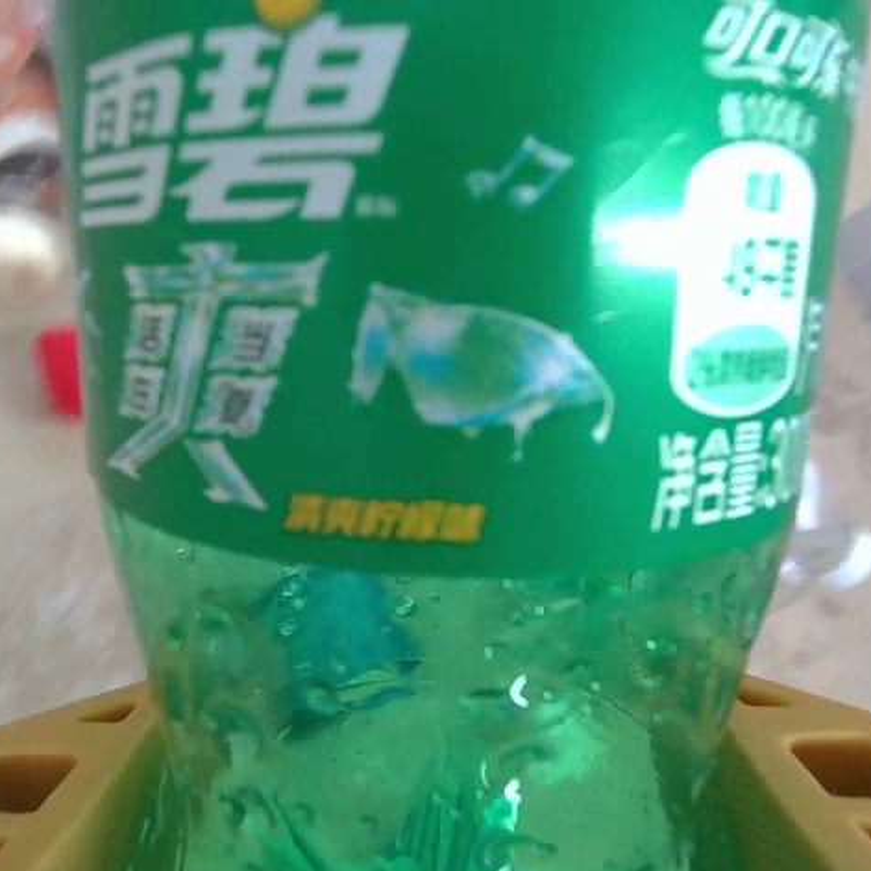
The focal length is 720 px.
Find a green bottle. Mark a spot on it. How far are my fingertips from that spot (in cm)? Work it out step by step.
Where the fingertips would meet: at (424, 702), depth: about 9.4 cm
Green bottle: at (455, 282), depth: about 5.1 cm
Forward = object depth - fingertip depth = 5.1 - 9.4 = -4.3 cm
Right of the fingertips: about 0.2 cm
Down from the fingertips: about -4.5 cm
Straight-line distance = sqrt(forward^2 + right^2 + down^2) = sqrt((-4.3)^2 + 0.2^2 + (-4.5)^2) = 6.2 cm
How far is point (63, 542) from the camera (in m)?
0.237
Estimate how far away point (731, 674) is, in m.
0.067
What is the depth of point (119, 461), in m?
0.063
